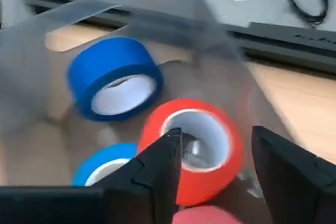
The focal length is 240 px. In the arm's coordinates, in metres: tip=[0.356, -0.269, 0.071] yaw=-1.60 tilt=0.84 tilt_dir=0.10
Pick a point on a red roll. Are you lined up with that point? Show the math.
Red roll: pixel (203, 146)
Going straight down, the gripper lands at: (218, 154)
Offset right in the image: about -0.010 m
Offset up in the image: about 0.007 m
Image right, in the arm's axes = (cos(yaw), sin(yaw)) = (cos(-1.60), sin(-1.60)) = (-0.029, -1.000)
Image up, in the arm's axes = (-sin(yaw), cos(yaw)) = (1.000, -0.029)
Move = offset right * image right + offset up * image up = -0.010 * (-0.029, -1.000) + 0.007 * (1.000, -0.029) = (0.007, 0.010) m
Target = tip + move = (0.356, -0.269) + (0.007, 0.010) = (0.363, -0.259) m
Length of the move = sqrt(0.007^2 + 0.010^2) = 0.012 m
Lined up (within 0.02 m)? 0.012 < 0.02, so yes
